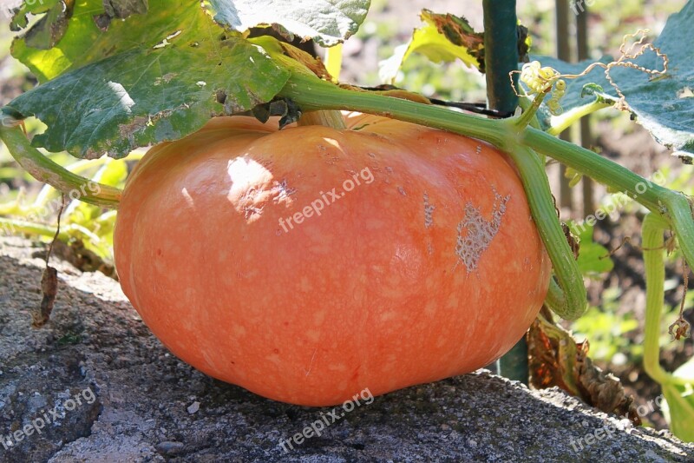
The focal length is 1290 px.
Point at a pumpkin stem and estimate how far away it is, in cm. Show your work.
Location: (324, 119)
Opposite edges: (300, 117), (343, 121)
Size in the image = √((343 - 300)² + (121 - 117)²) = 43 px
Actual size ≈ 3.2 cm
Distance = focal length × actual size / size in the image = 1290 × 3.2 / 43 = 96.0 cm
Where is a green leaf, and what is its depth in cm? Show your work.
Location: (438, 44)
Opposite edges: (381, 62), (481, 33)
Size in the image = √((481 - 381)² + (62 - 33)²) = 104 px
Actual size ≈ 8.6 cm
Distance = focal length × actual size / size in the image = 1290 × 8.6 / 104 = 106.7 cm
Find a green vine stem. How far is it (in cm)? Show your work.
Location: (551, 234)
Opposite edges: (521, 145), (577, 317)
Size in the image = √((577 - 521)² + (317 - 145)²) = 181 px
Actual size ≈ 12.6 cm
Distance = focal length × actual size / size in the image = 1290 × 12.6 / 181 = 89.8 cm
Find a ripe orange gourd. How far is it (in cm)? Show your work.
Location: (330, 254)
Opposite edges: (114, 243), (548, 267)
Size in the image = √((548 - 114)² + (267 - 243)²) = 435 px
Actual size ≈ 28.8 cm
Distance = focal length × actual size / size in the image = 1290 × 28.8 / 435 = 85.4 cm
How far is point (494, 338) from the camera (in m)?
0.895
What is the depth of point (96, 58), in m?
0.935
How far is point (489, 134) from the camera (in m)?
0.895
